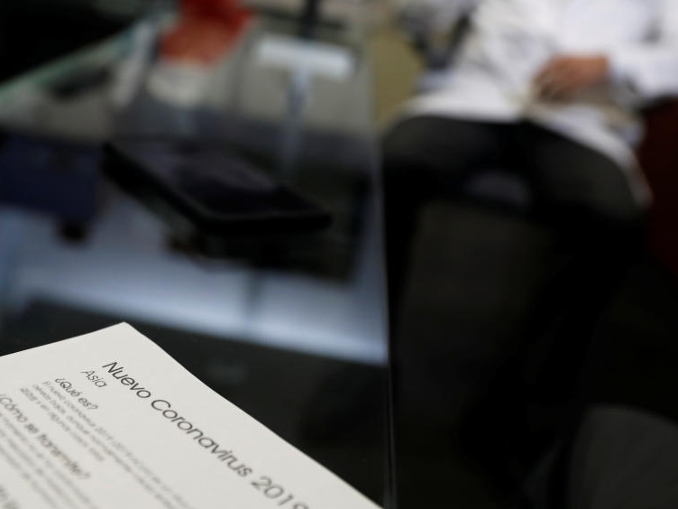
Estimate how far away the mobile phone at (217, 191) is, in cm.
70.9
